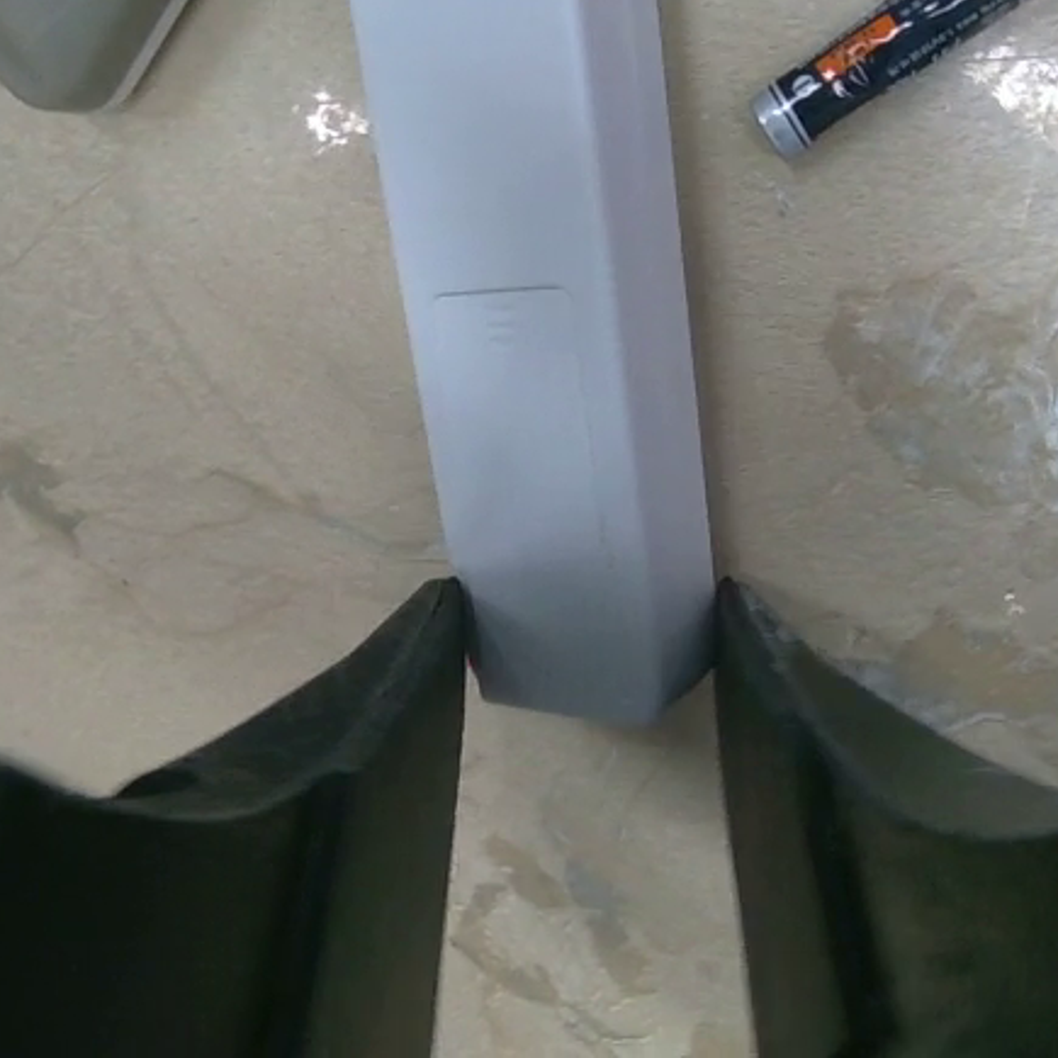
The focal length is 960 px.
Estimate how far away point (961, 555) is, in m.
0.142
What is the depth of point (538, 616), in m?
0.134
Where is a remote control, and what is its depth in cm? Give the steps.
Position in the image: (536, 256)
Edges: (406, 316), (684, 288)
Span in pixels = sqrt((684 - 406)**2 + (316 - 288)**2) = 279 px
True span ~ 3.7 cm
Distance = focal length * true span / span in pixels = 960 * 3.7 / 279 = 12.7 cm
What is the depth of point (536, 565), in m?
0.131
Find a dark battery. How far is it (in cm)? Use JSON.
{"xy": [923, 25], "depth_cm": 11.5}
